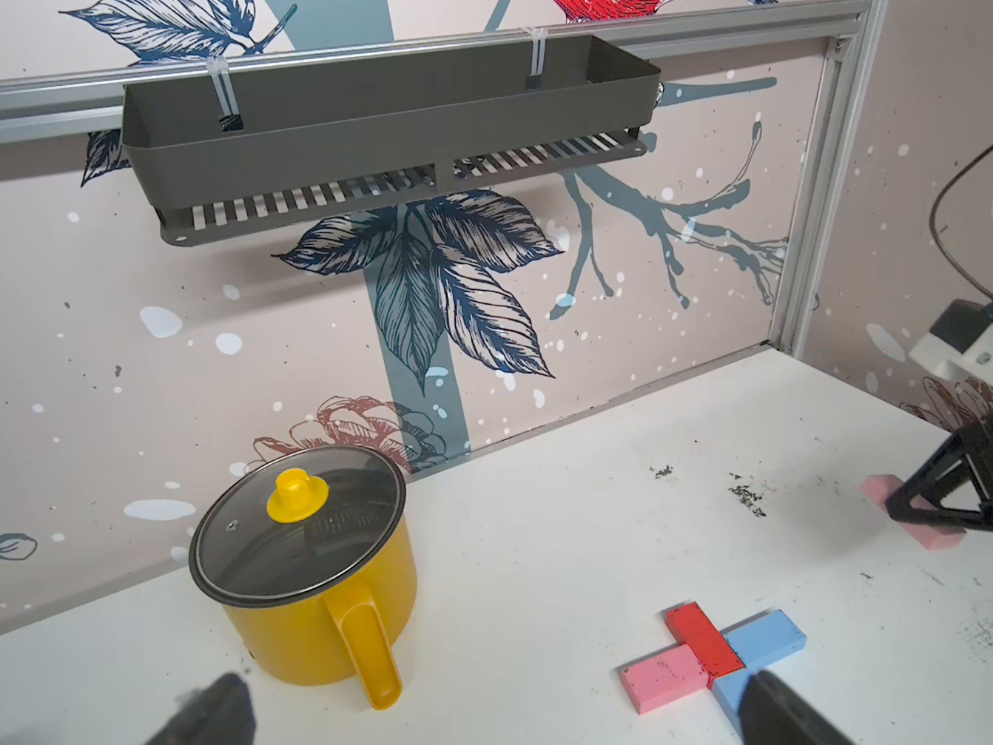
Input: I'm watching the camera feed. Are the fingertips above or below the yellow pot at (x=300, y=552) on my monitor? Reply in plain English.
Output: In the frame, the fingertips are below the yellow pot at (x=300, y=552).
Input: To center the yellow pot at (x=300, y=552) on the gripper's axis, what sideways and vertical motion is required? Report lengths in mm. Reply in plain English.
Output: To center the yellow pot at (x=300, y=552) on the tool axis, the gripper moves 143 millimetres left and 169 millimetres down.
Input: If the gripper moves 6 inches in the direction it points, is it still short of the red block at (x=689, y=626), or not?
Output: Yes.
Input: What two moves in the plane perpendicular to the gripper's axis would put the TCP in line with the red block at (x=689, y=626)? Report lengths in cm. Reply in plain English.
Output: To center the red block at (x=689, y=626) on the tool axis, the gripper moves 16.7 centimetres right and 25.3 centimetres down.
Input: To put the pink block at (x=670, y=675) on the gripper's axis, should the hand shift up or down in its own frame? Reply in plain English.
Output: To aim directly at the pink block at (x=670, y=675), the end effector must shift, in its own frame, down.
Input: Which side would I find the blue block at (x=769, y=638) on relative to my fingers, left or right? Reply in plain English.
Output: The blue block at (x=769, y=638) is positioned to the gripper's right.
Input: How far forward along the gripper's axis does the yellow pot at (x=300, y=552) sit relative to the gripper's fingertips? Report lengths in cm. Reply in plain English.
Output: The axial distance from the jaws to the yellow pot at (x=300, y=552) is 22.7 centimetres.
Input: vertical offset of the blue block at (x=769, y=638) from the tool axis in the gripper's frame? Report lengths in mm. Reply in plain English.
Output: In gripper coordinates, the vertical correction needed to align with the blue block at (x=769, y=638) is 248 millimetres down.
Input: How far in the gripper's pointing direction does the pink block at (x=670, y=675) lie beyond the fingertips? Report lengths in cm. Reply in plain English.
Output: The approach-axis offset between the TCP and the pink block at (x=670, y=675) is 19.7 centimetres.
